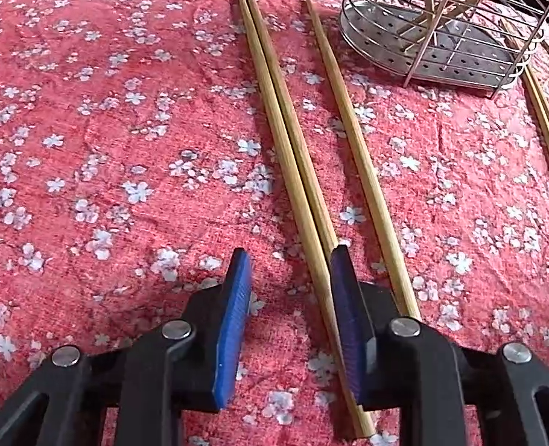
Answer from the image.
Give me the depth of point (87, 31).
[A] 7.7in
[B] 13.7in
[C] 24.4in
[A] 7.7in

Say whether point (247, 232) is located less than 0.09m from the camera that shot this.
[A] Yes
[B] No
[B] No

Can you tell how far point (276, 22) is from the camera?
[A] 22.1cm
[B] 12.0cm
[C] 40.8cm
[A] 22.1cm

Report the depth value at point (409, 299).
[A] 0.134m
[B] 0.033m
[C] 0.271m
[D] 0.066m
[A] 0.134m

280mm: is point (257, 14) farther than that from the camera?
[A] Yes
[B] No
[B] No

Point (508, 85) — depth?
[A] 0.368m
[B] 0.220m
[B] 0.220m

